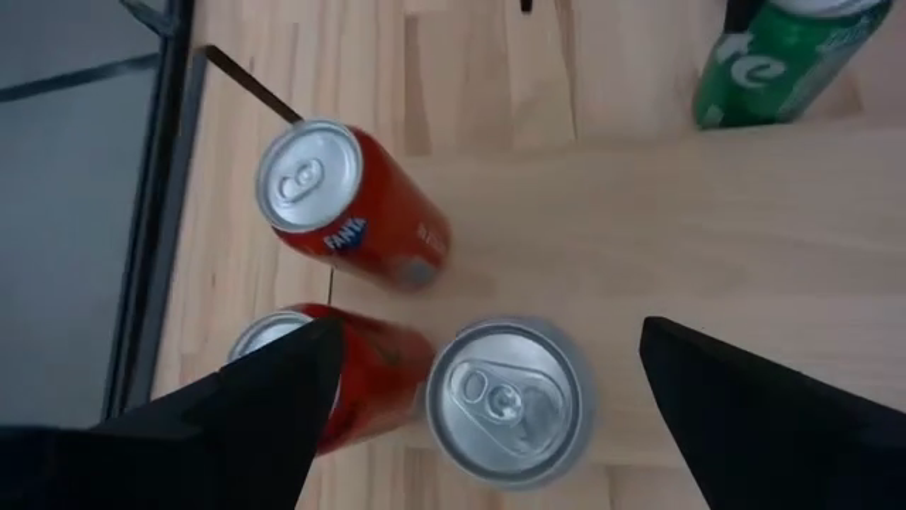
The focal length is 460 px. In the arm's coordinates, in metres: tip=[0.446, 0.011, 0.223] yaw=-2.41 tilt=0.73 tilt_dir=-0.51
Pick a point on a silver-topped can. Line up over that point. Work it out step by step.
Silver-topped can: pixel (506, 401)
Spot straight below the gripper: (527, 361)
Error right in the image ~ -0.007 m
Error up in the image ~ -0.012 m
Image right, in the arm's axes = (cos(yaw), sin(yaw)) = (cos(-2.41), sin(-2.41)) = (-0.744, -0.668)
Image up, in the arm's axes = (-sin(yaw), cos(yaw)) = (0.668, -0.744)
Move = error right * image right + error up * image up = -0.007 * (-0.744, -0.668) + (-0.012) * (0.668, -0.744) = (-0.003, 0.014) m
New position = tip + move = (0.446, 0.011) + (-0.003, 0.014) = (0.443, 0.025) m
Length of the move = sqrt((-0.003)**2 + 0.014**2) = 0.014 m
Lined up before the move (within 0.02 m)? 0.014 < 0.02, so yes
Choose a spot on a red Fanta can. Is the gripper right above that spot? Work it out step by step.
Red Fanta can: pixel (347, 206)
Spot straight below the gripper: (527, 361)
Error right in the image ~ -0.069 m
Error up in the image ~ 0.063 m
Image right, in the arm's axes = (cos(yaw), sin(yaw)) = (cos(-2.41), sin(-2.41)) = (-0.744, -0.668)
Image up, in the arm's axes = (-sin(yaw), cos(yaw)) = (0.668, -0.744)
Move = error right * image right + error up * image up = -0.069 * (-0.744, -0.668) + 0.063 * (0.668, -0.744) = (0.093, -0.001) m
New position = tip + move = (0.446, 0.011) + (0.093, -0.001) = (0.539, 0.010) m
Length of the move = sqrt(0.093**2 + (-0.001)**2) = 0.093 m
Lined up (within 0.02 m)? 0.093 >= 0.02, so no
